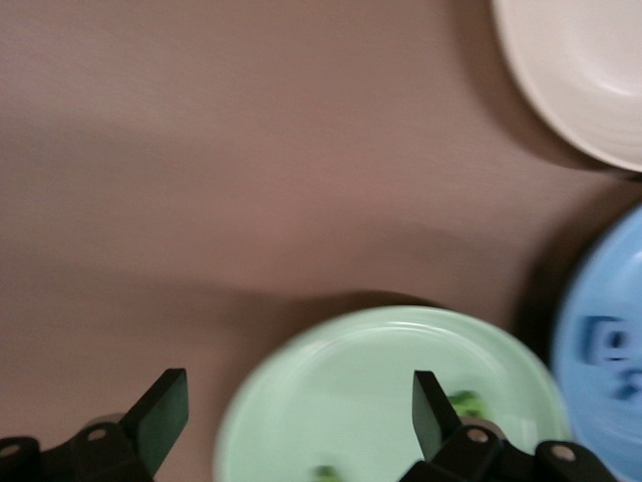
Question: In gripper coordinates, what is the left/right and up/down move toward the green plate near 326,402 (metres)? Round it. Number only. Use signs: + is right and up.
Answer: [0.01, -0.04]

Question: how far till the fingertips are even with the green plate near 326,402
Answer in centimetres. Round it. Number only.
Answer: 7

